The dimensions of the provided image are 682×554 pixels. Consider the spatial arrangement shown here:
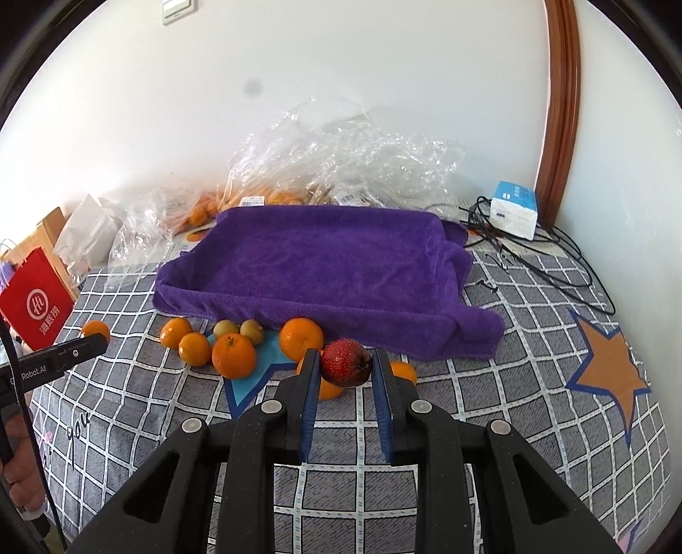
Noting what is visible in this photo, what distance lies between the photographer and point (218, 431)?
65 millimetres

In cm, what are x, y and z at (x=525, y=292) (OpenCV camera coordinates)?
(23.0, 0.3, 28.1)

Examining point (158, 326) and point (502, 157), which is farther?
point (502, 157)

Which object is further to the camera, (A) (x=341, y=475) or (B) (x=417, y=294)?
(B) (x=417, y=294)

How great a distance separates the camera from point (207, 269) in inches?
12.56

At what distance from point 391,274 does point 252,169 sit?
33.6 cm

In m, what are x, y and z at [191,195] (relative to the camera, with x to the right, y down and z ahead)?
(-0.300, -0.185, 0.423)

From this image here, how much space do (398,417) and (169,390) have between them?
0.238 metres

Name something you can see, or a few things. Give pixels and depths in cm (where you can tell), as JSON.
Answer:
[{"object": "purple towel", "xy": [332, 264], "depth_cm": 32.6}, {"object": "blue-white box", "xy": [513, 209], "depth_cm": 36.3}, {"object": "red paper bag", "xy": [36, 301]}, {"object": "small red fruit", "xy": [346, 362], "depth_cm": 10.7}]

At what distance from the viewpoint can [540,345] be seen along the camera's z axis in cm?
21.9

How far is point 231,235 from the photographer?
371 millimetres

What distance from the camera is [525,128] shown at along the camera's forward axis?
39.1 centimetres

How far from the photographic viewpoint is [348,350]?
11.0cm

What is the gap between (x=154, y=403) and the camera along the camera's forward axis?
0.189m

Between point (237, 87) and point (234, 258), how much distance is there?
356 mm

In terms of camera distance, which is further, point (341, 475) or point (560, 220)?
point (560, 220)

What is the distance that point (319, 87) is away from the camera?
1.245 ft

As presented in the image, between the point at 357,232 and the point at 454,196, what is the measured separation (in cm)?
20.2
